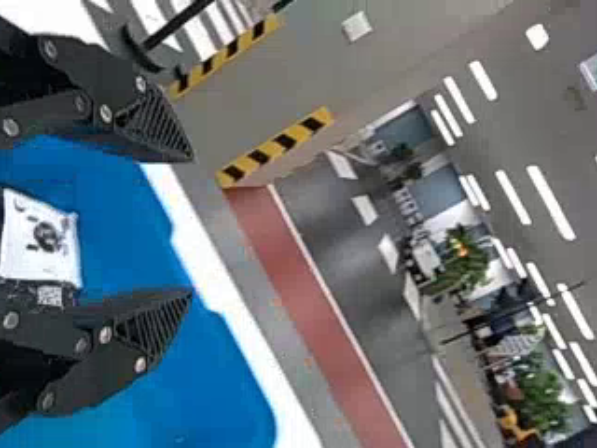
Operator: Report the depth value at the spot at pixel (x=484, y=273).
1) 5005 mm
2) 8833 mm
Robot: 2) 8833 mm
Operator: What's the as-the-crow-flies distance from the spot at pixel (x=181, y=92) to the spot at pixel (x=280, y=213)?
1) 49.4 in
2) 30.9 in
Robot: 1) 49.4 in
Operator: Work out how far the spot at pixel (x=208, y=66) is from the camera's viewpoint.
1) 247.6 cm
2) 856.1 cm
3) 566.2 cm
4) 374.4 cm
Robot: 1) 247.6 cm
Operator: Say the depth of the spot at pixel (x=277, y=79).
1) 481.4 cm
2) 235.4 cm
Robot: 2) 235.4 cm
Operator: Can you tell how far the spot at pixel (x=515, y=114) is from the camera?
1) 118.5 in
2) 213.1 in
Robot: 2) 213.1 in
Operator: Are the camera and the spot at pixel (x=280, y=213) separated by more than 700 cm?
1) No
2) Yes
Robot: 1) No
